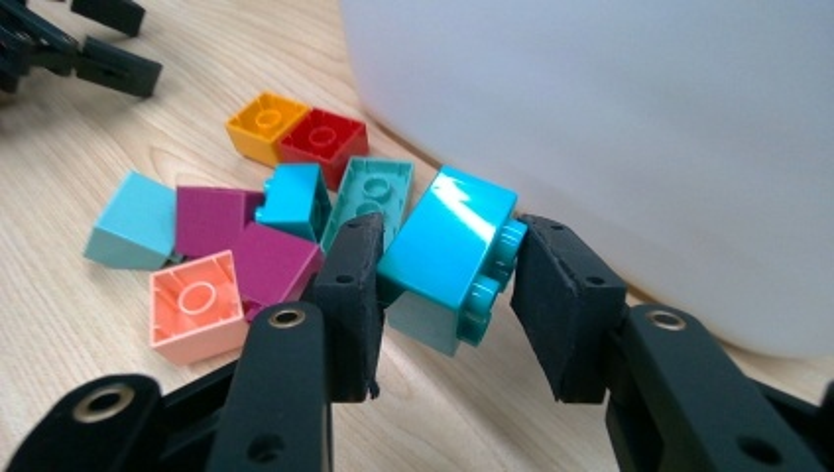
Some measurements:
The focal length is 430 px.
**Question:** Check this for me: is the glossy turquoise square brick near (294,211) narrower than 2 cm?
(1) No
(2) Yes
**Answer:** (1)

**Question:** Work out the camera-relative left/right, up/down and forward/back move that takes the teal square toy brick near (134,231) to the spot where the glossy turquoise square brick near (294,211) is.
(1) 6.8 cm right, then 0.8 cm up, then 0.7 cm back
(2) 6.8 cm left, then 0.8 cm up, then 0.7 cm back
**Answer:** (1)

